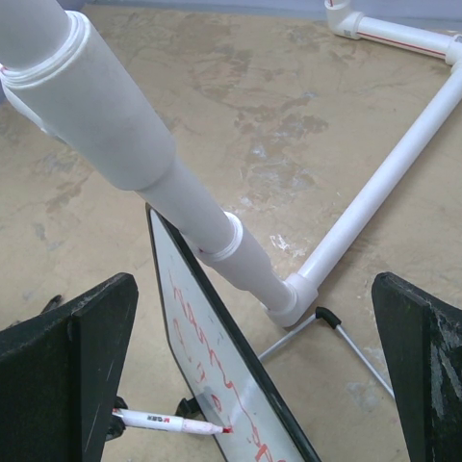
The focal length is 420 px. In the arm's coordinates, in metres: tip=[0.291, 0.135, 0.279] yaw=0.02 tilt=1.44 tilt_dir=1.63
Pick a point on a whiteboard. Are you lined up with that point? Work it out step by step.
Whiteboard: at (275, 437)
Where the gripper would land if lowered straight down: (345, 438)
Gap right in the picture ≈ -0.012 m
Gap up in the picture ≈ -0.030 m
Picture right, in the arm's axes = (cos(yaw), sin(yaw)) = (cos(0.02), sin(0.02)) = (1.000, 0.020)
Picture up, in the arm's axes = (-sin(yaw), cos(yaw)) = (-0.020, 1.000)
Move = gap right · picture right + gap up · picture up = -0.012 · (1.000, 0.020) + (-0.030) · (-0.020, 1.000) = (-0.011, -0.030) m
New position = tip + move = (0.291, 0.135) + (-0.011, -0.030) = (0.280, 0.105) m
Distance to move = √((-0.011)² + (-0.030)²) = 0.032 m
Lined up (within 0.02 m)? 0.032 ≥ 0.02, so no
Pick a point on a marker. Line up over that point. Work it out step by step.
Marker: at (136, 419)
Where the gripper would land if lowered straight down: (345, 438)
Gap right in the picture ≈ -0.123 m
Gap up in the picture ≈ -0.003 m
Picture right, in the arm's axes = (cos(yaw), sin(yaw)) = (cos(0.02), sin(0.02)) = (1.000, 0.020)
Picture up, in the arm's axes = (-sin(yaw), cos(yaw)) = (-0.020, 1.000)
Move = gap right · picture right + gap up · picture up = -0.123 · (1.000, 0.020) + (-0.003) · (-0.020, 1.000) = (-0.123, -0.005) m
New position = tip + move = (0.291, 0.135) + (-0.123, -0.005) = (0.168, 0.130) m
Distance to move = √((-0.123)² + (-0.005)²) = 0.123 m
Lined up before moving (within 0.02 m)? 0.123 ≥ 0.02, so no
